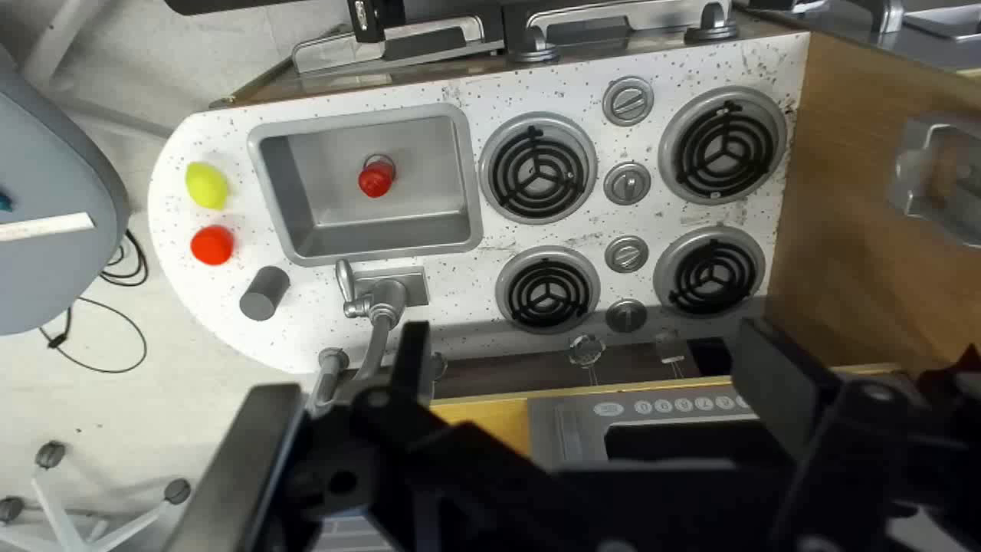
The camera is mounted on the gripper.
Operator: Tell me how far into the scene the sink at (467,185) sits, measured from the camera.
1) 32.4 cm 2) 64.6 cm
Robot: 2
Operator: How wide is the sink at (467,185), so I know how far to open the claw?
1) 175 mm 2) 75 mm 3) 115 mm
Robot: 1
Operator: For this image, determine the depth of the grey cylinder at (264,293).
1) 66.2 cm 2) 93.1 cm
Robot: 1
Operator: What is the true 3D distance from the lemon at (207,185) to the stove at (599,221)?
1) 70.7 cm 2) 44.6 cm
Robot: 2
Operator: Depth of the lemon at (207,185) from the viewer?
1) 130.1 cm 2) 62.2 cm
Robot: 2
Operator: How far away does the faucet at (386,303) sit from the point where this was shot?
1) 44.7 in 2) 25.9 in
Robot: 2
